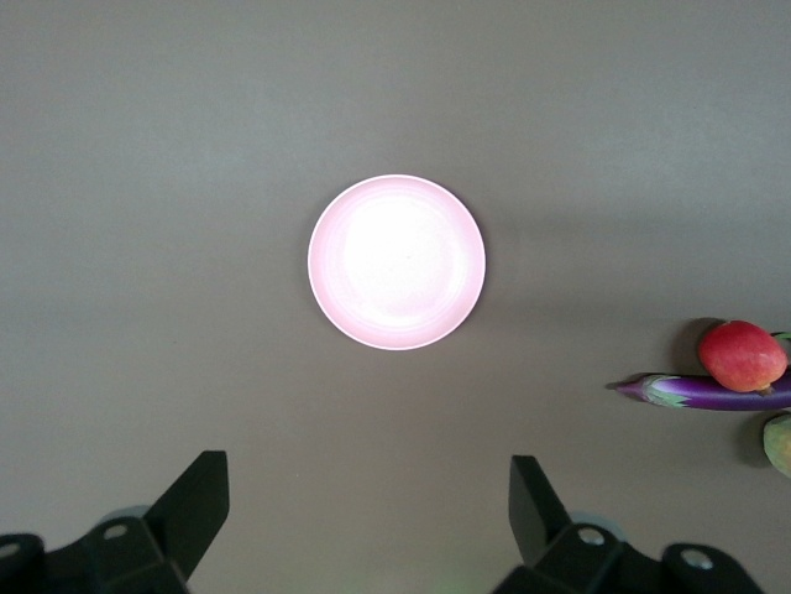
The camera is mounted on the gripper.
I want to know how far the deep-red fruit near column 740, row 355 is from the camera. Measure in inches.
20.1 inches
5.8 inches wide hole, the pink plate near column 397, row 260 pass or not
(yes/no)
no
